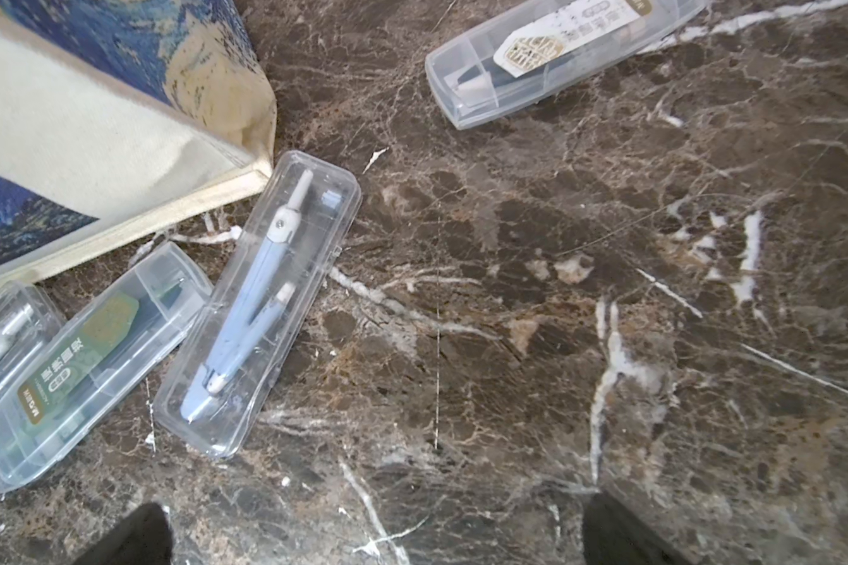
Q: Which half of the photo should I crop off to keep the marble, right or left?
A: Left
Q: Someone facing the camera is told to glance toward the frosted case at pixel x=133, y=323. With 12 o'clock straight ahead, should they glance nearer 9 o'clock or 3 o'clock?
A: 3 o'clock
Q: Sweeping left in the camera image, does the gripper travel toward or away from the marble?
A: Away from
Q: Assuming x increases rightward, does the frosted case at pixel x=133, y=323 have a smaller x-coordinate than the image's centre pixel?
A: Yes
